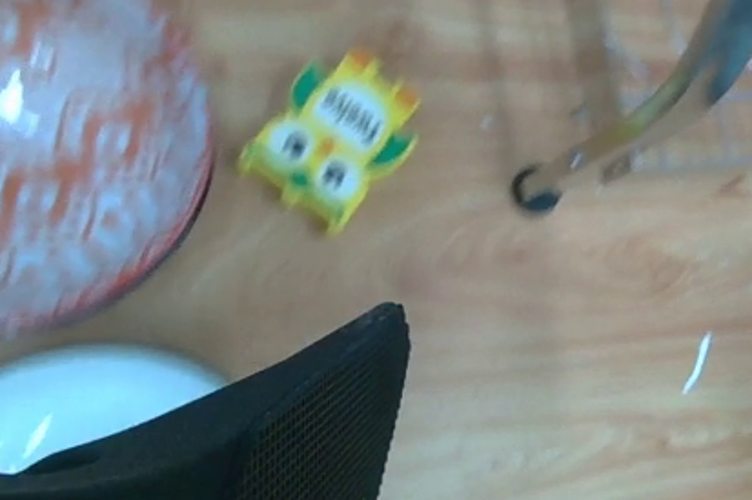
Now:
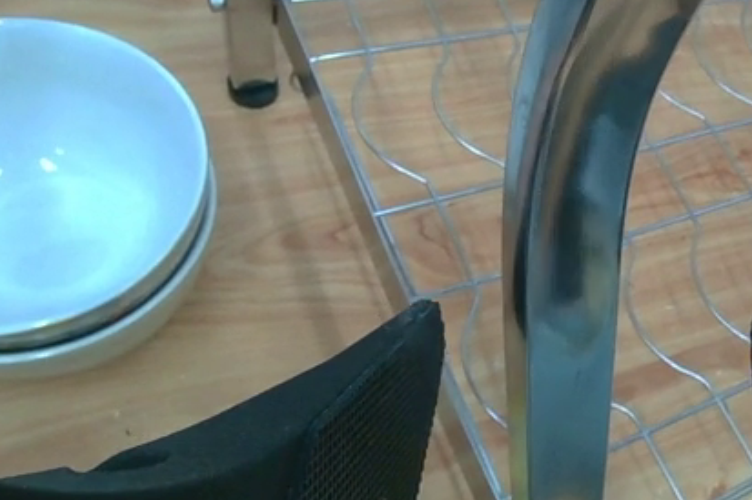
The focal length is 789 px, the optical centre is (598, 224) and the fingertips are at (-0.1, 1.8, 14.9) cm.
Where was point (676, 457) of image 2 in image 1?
[733, 142]
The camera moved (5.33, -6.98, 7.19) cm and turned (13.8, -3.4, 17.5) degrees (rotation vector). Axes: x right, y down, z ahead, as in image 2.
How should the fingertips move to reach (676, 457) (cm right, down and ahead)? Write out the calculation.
In image 1: (733, 142)
Lens distortion: small
With the camera's turn undone = (733, 142) rotated by (-13.8, 3.4, -17.5) degrees = (779, 286)
Disparity in y = 286 - 457 = -171 px
Pixels from centre = 286 - 224 = 62 px
Depth = (focal length * move down - pixels from centre * move ahead) / disparity = (789 * (-6.98) - 62 * 7.19) / (-171) = (-5507.22 - 445.78) / (-171) = -5953 / (-171) = 34.8 cm
Right of the camera = (x - centre x) * depth / focal length = (676 - 598) * 34.8 / 789 = 3.4 cm
Down from the camera = (y - centre y) * depth / focal length = (457 - 224) * 34.8 / 789 = 10.3 cm
From the fingertips = (right, down, depth) - fingertips = (3.4, 10.3, 34.8) - (-0.1, 1.8, 14.9) = (3.5, 8.5, 19.9) cm
Between the fingers? no
